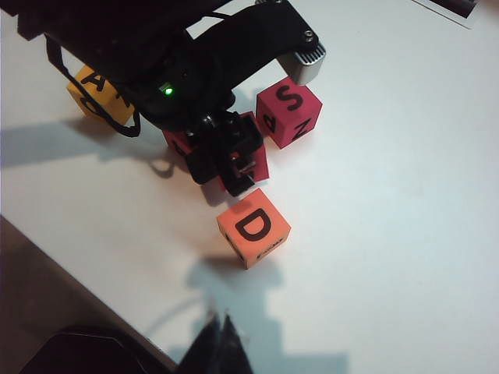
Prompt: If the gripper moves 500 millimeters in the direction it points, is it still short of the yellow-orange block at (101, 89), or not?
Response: no

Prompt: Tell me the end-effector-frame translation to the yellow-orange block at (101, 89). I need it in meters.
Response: left by 0.158 meters / down by 0.028 meters / forward by 0.308 meters

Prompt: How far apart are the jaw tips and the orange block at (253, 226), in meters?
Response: 0.232 meters

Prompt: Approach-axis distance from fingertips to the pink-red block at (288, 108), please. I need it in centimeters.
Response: 30.0 centimeters

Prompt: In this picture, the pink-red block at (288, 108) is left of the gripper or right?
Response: right

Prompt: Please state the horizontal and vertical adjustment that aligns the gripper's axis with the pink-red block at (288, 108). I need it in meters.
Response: right by 0.039 meters / down by 0.044 meters

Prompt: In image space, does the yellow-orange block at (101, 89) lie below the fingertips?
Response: no

